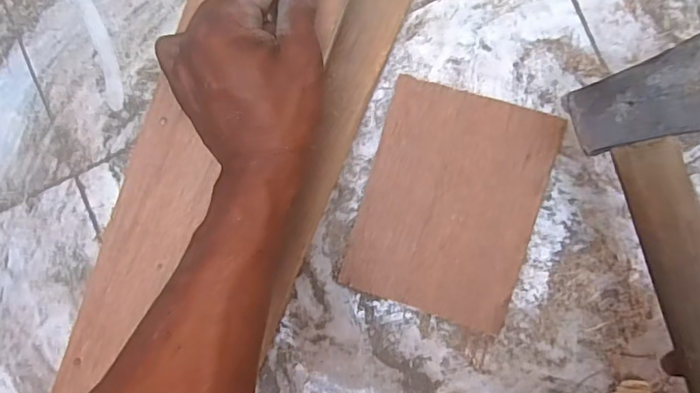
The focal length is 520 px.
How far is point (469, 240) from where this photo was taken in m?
0.37

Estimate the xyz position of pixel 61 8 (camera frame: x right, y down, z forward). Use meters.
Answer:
(-0.230, -0.150, 0.417)

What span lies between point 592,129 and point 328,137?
170mm

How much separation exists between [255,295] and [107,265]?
0.15 m

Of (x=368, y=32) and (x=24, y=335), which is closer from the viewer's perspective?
(x=368, y=32)

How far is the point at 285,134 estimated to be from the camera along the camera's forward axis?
282 mm

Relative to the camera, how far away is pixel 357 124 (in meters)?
0.38

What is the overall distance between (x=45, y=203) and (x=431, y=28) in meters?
0.34

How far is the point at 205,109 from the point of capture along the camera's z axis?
297mm

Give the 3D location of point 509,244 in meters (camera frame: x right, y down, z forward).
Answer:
(0.111, 0.033, 0.362)

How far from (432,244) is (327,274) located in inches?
3.26

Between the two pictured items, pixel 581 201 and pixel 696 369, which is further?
pixel 581 201

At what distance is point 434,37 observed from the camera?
378mm

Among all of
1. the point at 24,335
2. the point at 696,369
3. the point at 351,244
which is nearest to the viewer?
the point at 696,369

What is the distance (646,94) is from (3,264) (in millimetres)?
485

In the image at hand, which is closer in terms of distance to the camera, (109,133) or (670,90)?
(670,90)

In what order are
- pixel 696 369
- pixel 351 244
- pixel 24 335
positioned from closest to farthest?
pixel 696 369, pixel 351 244, pixel 24 335

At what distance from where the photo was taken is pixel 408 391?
388 mm

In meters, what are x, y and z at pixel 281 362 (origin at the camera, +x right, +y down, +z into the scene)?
(-0.052, 0.128, 0.402)

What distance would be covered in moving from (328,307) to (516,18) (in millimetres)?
251

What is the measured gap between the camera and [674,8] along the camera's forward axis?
353 millimetres

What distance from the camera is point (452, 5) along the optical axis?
0.38 metres

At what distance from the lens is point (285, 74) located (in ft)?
0.93
